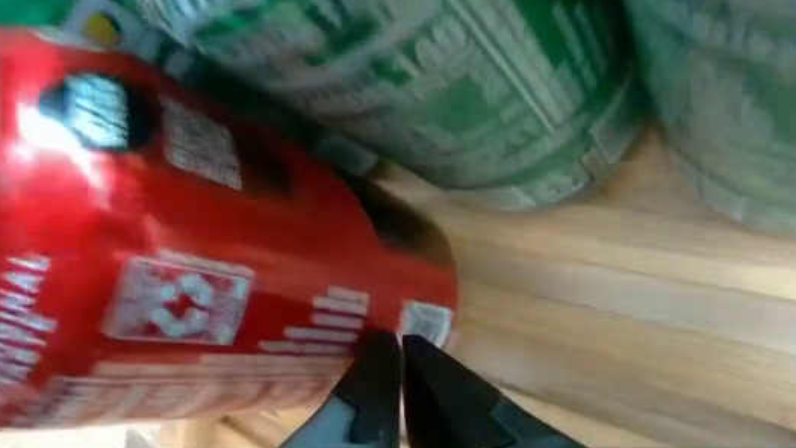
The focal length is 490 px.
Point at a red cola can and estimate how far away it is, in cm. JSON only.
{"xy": [139, 268], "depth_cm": 6.9}
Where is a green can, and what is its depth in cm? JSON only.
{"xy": [469, 82], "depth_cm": 7.2}
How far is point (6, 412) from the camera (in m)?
0.070
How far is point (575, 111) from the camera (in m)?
0.091
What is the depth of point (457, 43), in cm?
6.4
